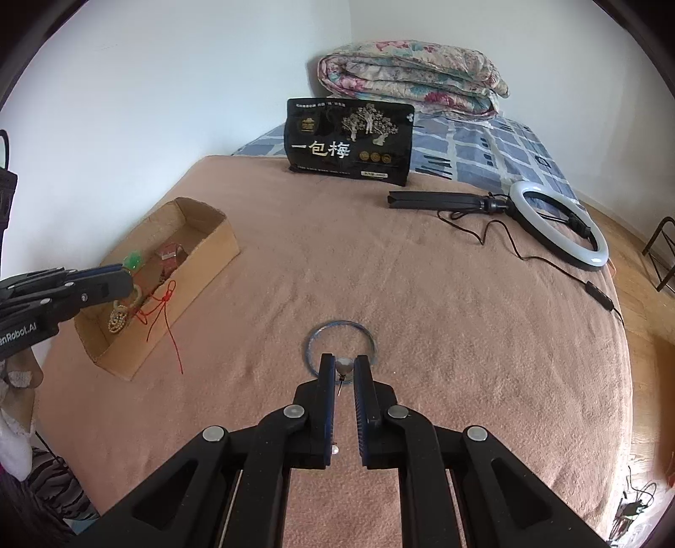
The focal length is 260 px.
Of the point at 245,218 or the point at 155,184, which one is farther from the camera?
the point at 155,184

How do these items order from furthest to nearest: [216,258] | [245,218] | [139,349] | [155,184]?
[155,184]
[245,218]
[216,258]
[139,349]

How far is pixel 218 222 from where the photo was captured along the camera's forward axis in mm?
333

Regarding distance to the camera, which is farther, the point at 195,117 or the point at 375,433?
the point at 195,117

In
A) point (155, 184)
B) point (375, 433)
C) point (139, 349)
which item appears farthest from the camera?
point (155, 184)

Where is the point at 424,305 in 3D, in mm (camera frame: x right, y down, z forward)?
(96, 15, 282)

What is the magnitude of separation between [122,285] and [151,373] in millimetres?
177

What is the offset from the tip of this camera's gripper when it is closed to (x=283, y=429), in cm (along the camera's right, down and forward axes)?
(-1.8, 0.5, -5.8)

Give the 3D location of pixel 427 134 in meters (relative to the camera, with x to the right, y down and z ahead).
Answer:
(0.268, -0.483, 0.653)

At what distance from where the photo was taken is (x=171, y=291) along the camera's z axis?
26.2 cm

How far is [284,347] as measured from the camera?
262 millimetres

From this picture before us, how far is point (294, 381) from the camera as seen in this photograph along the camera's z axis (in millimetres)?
239

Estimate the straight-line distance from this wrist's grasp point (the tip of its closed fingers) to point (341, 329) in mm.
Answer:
143

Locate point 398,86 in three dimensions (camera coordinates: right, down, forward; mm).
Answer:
(227, -800, 750)

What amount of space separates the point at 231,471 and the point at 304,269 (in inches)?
10.90

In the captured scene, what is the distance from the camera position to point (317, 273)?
31.9 cm

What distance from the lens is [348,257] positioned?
0.33 metres

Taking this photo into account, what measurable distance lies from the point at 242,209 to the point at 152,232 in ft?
0.55

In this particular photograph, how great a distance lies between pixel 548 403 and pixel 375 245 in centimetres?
29.6

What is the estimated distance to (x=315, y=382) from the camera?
0.323 feet

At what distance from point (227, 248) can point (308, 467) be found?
12.48 inches

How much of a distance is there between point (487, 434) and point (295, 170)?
1.720ft

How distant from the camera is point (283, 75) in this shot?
26.74 inches

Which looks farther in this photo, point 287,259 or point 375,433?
point 287,259

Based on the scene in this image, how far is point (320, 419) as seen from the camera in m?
0.08

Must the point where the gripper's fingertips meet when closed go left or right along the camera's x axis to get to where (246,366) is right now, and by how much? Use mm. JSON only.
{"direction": "left", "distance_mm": 97}

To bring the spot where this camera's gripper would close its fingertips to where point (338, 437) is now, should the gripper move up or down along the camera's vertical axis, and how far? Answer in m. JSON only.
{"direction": "down", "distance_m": 0.092}
